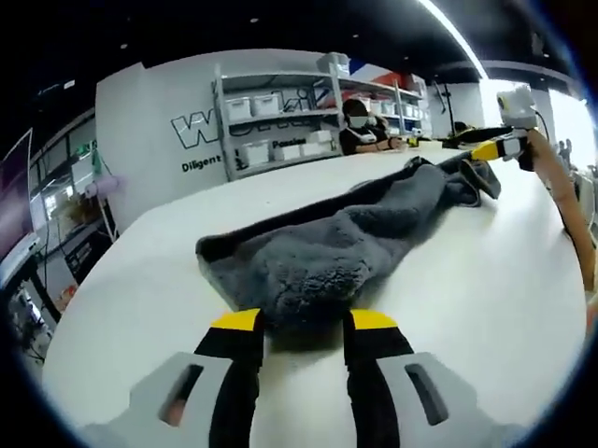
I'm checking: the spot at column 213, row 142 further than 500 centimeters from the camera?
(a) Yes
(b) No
(b) No
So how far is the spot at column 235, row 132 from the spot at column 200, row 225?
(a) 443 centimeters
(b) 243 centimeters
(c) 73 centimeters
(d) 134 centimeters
(b) 243 centimeters
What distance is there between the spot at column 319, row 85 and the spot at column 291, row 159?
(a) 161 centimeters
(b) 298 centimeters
(a) 161 centimeters
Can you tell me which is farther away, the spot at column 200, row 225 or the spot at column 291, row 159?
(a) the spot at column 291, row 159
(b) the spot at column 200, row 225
(a) the spot at column 291, row 159
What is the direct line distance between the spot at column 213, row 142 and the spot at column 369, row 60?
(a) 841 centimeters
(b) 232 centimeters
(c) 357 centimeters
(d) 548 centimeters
(c) 357 centimeters
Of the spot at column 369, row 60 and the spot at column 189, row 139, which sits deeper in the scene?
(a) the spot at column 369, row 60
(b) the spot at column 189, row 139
(a) the spot at column 369, row 60
